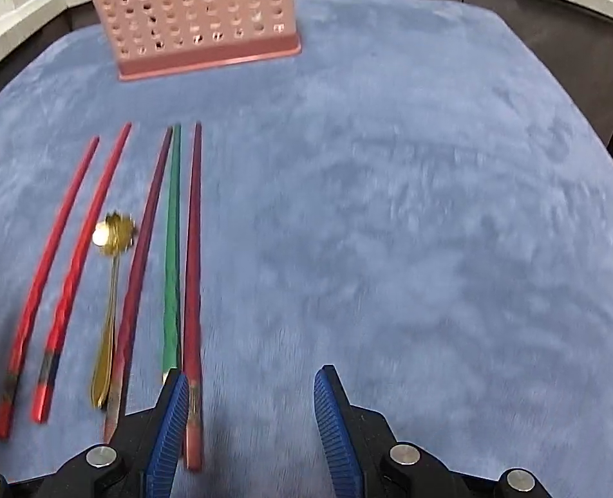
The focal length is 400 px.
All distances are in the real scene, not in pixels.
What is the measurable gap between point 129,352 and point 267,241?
93 millimetres

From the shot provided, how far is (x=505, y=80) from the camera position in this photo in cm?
32.8

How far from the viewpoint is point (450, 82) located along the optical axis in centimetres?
31.8

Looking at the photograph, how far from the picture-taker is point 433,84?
31.4cm

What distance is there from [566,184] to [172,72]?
353 mm

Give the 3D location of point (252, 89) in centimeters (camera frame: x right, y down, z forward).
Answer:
(-4.2, -13.5, 31.6)

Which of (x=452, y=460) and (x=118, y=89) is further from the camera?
(x=118, y=89)

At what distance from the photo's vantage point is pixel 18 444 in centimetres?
14.4

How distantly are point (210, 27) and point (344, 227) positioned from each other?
0.24 meters

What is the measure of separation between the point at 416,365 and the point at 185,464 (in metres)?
0.11

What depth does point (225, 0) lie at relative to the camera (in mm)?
298

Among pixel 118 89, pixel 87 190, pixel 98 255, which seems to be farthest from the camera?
pixel 118 89

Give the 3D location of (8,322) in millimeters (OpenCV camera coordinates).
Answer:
(-177, 42, 188)

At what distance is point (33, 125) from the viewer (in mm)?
326

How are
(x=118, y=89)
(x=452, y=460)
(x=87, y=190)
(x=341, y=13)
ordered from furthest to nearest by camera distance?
1. (x=341, y=13)
2. (x=118, y=89)
3. (x=87, y=190)
4. (x=452, y=460)

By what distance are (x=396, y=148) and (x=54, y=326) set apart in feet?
0.79

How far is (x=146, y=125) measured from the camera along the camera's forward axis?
0.966ft

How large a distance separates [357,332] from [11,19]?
83.4 centimetres

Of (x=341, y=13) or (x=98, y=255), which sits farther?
(x=341, y=13)

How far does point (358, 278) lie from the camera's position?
199 mm

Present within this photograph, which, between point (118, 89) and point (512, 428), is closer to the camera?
point (512, 428)

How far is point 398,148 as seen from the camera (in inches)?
10.26

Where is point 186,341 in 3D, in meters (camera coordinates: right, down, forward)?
(-0.056, 0.044, 0.179)
